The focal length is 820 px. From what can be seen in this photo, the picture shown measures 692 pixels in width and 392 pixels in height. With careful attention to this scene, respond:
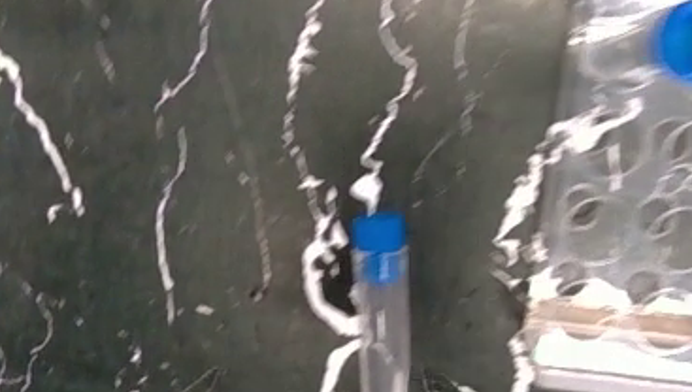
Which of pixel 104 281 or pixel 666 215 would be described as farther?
pixel 104 281

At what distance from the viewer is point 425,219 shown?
0.218m

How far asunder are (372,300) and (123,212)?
7.3cm

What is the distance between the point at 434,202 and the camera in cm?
21.7

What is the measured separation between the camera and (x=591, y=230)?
8.34 inches

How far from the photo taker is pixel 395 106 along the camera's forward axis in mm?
214

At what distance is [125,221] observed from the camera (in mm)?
228

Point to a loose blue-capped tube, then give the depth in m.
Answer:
(378, 377), 0.226 m

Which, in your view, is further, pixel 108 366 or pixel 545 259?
pixel 108 366

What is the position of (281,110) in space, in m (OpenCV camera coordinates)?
(-0.017, -0.022, 0.218)

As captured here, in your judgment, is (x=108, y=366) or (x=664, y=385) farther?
(x=108, y=366)

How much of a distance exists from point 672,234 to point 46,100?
0.554ft

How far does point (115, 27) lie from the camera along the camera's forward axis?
219 mm

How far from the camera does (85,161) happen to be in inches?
8.91

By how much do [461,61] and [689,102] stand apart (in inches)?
2.25

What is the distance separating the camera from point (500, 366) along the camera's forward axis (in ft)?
0.730

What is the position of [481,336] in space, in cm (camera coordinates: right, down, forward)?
(3.7, 3.9, 22.1)

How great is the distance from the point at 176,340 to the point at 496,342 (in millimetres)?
91
